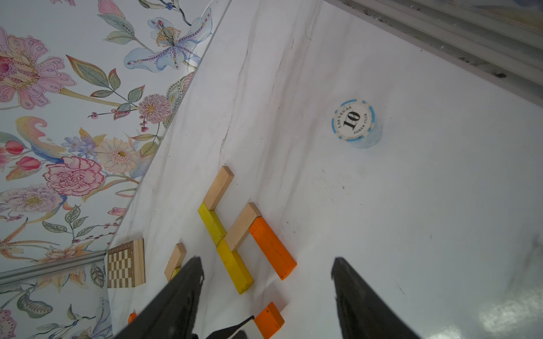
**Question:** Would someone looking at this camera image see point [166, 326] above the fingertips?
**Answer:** No.

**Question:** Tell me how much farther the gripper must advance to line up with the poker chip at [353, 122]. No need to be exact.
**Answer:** 5 in in the pointing direction.

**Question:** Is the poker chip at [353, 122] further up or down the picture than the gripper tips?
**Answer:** In the picture, the poker chip at [353, 122] appears further up.

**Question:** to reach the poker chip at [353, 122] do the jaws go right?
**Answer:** yes

